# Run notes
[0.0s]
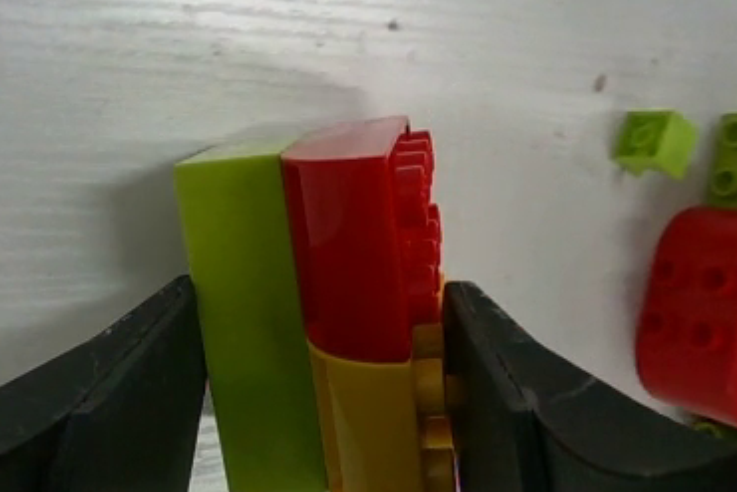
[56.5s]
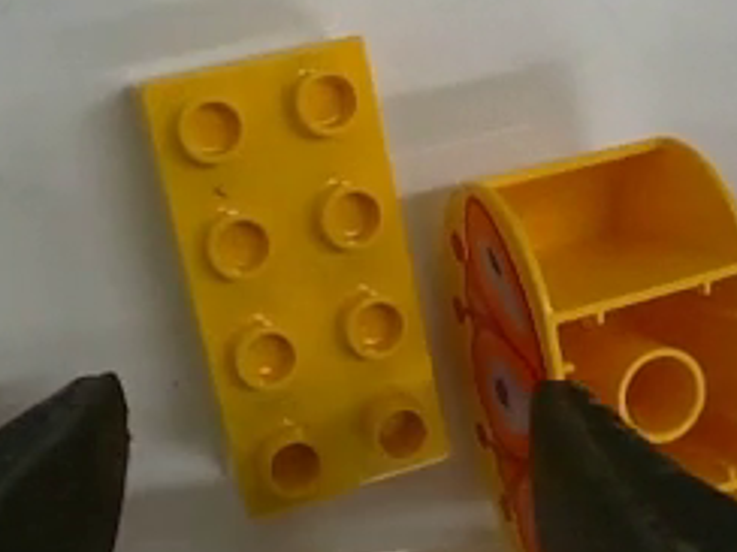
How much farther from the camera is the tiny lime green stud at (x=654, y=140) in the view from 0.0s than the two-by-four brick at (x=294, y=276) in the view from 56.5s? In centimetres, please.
5.3
